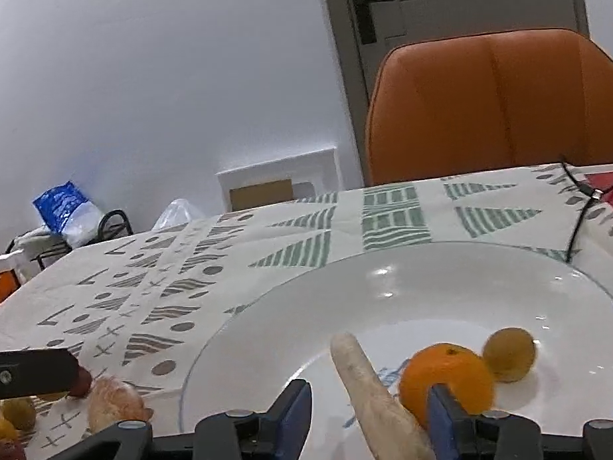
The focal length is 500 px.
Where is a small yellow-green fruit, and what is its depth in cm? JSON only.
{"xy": [510, 353], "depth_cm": 21.8}
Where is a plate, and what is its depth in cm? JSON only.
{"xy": [422, 280], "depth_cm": 29.1}
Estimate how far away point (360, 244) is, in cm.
41.0
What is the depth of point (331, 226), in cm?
45.9
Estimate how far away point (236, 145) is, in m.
1.73
